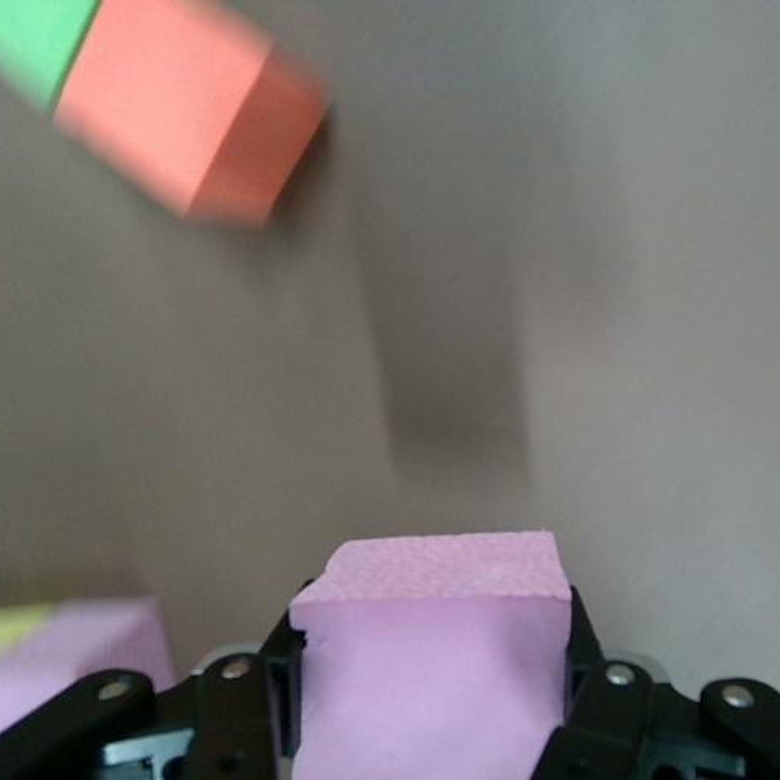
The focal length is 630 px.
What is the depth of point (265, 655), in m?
0.122
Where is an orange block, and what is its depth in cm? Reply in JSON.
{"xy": [181, 96], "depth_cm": 22.0}
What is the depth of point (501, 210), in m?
0.265
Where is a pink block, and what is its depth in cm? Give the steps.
Pixel: (434, 657)
Edges: (304, 655), (564, 655)
Size in the image = 564 - 304 = 260 px
Physical size ≈ 5.4 cm
Distance = focal length * physical size / size in the image = 630 * 5.4 / 260 = 13.1 cm
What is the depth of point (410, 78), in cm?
26.2
